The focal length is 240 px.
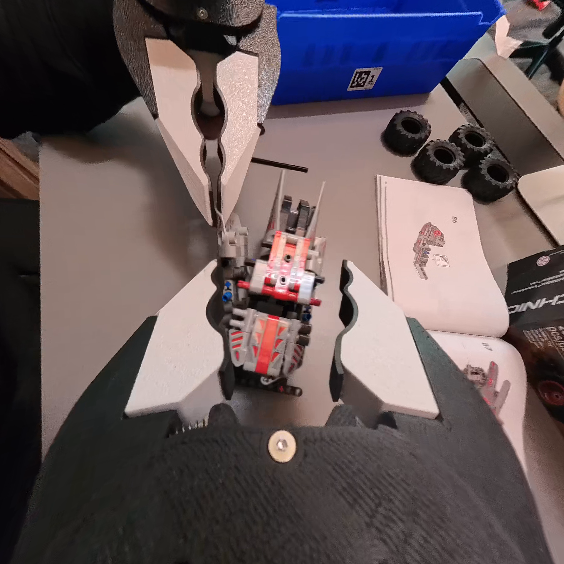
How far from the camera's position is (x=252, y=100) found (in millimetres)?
147

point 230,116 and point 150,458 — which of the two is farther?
point 230,116

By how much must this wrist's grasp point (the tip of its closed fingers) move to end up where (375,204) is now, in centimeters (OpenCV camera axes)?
(11.7, -8.2, 14.3)

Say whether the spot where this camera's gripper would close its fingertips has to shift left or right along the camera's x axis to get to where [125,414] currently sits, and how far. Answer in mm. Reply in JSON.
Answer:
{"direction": "left", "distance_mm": 39}

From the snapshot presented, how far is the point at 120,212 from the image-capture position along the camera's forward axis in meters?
0.258

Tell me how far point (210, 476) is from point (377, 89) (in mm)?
466

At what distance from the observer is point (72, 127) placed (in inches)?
10.63

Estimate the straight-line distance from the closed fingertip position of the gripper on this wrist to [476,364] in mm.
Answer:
215

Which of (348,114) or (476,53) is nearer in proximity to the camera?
(348,114)

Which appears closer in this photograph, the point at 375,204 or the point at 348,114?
the point at 375,204

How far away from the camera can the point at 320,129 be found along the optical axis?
0.328 meters

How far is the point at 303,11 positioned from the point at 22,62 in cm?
41.0

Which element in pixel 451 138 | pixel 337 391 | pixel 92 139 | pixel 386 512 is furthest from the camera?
pixel 451 138

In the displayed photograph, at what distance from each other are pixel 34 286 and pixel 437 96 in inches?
23.89

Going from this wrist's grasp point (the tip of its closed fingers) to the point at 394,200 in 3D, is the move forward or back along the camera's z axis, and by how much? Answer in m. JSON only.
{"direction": "forward", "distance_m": 0.145}

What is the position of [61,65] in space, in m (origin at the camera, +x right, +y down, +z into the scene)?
(-0.193, -0.189, 0.207)

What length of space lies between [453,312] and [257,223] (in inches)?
9.05

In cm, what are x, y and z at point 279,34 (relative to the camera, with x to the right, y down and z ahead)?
(-0.3, -26.0, 24.8)

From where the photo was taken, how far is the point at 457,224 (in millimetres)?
296

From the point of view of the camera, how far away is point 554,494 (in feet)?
0.687

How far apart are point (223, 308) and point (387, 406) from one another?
7.6 cm

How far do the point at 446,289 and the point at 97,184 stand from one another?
1.319 ft

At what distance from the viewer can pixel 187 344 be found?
0.254 ft

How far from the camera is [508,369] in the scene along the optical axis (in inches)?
8.76

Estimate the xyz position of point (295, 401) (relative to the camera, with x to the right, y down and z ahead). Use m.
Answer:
(0.012, 0.108, 0.214)

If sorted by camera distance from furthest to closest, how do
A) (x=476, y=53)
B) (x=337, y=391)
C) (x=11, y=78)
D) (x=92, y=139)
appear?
(x=476, y=53), (x=92, y=139), (x=11, y=78), (x=337, y=391)

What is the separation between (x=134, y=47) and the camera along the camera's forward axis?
0.422 ft
